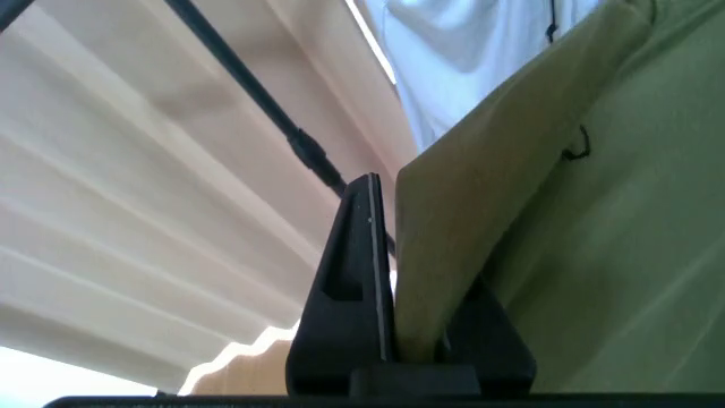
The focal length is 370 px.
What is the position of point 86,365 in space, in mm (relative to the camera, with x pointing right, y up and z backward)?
(-1002, -599, -1347)

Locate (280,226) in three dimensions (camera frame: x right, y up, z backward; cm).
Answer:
(-20.8, -5.9, -99.3)

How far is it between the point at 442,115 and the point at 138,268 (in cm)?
92.7

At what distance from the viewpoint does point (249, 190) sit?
2.892ft

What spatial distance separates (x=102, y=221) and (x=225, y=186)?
0.320 metres

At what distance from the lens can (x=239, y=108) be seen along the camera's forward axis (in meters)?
0.740

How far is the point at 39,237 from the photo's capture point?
2.891 ft

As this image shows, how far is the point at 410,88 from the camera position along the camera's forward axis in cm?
57.3

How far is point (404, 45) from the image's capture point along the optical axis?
508mm

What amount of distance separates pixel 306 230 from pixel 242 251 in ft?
0.644

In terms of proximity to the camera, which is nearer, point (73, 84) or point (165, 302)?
point (73, 84)

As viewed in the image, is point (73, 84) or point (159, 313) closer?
point (73, 84)

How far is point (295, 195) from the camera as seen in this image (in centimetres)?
92.3

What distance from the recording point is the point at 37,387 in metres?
1.252

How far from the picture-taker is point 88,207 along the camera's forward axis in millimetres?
854

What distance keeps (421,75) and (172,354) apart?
1.431 metres

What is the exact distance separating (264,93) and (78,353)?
1404 millimetres

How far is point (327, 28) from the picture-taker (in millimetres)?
644

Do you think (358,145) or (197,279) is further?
(197,279)

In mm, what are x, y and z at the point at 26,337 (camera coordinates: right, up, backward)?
(-1054, -425, -1162)

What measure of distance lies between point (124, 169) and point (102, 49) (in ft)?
0.883

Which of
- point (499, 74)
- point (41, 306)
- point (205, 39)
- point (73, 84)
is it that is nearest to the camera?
point (205, 39)

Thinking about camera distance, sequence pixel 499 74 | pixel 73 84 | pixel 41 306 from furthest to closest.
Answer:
pixel 41 306, pixel 73 84, pixel 499 74
